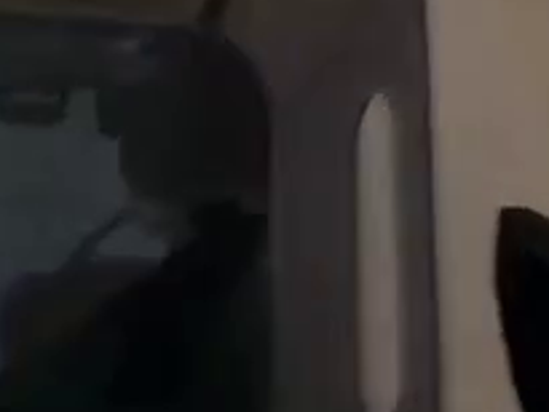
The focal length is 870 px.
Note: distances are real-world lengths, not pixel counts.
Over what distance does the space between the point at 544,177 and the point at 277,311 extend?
0.084m

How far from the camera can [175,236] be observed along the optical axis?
0.214 metres

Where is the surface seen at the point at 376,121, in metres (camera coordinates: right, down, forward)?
(0.027, -0.022, 0.226)

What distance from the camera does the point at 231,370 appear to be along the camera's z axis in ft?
0.271

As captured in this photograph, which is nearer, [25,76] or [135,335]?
[135,335]

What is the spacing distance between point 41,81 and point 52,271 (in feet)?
0.149

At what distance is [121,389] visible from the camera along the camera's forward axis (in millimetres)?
64

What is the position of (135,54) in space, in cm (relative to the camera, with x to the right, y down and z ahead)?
(-3.5, -3.8, 21.7)

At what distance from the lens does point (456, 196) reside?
23.0 centimetres

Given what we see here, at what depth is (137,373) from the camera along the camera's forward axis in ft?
0.218

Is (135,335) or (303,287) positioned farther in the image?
(303,287)

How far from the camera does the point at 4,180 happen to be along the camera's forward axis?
20.6 centimetres

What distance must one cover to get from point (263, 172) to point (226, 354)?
14.3 cm

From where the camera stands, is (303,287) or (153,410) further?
(303,287)

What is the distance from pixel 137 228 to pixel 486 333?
9.3 cm

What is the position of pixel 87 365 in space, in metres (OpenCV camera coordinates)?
(-0.014, 0.012, 0.068)

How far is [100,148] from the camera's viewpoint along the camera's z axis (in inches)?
8.35

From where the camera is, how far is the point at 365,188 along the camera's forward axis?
0.225 meters

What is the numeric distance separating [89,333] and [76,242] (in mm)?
138

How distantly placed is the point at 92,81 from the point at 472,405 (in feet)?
0.412

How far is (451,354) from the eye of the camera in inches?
8.85
